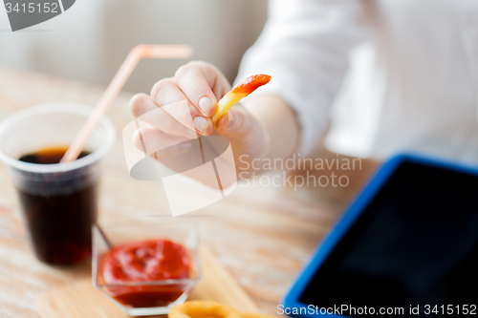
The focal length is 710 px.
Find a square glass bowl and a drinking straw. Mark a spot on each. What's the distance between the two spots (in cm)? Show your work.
Square glass bowl: at (148, 288), depth ≈ 54.1 cm
Drinking straw: at (119, 86), depth ≈ 53.5 cm
Gap across the image ≈ 15.5 cm
Depth gap = 54.1 - 53.5 = 0.6 cm
Total distance = √(gap across the image² + depth gap²) = √(15.5² + 0.6²) = 15.5 cm
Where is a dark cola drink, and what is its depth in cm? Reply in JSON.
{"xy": [58, 207], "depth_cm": 59.5}
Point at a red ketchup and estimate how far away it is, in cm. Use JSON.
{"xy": [145, 271], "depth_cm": 56.4}
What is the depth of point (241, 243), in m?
0.665
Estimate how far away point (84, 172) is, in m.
0.597
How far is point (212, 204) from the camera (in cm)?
71.7
